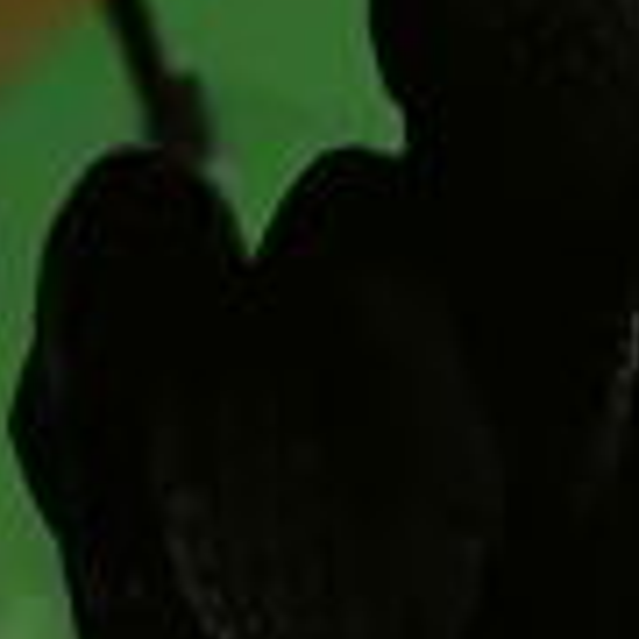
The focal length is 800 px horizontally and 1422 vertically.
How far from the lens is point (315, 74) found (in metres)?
1.347

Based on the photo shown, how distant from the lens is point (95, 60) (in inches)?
52.94

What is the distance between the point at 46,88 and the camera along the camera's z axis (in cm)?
133.8

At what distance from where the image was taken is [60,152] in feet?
4.426
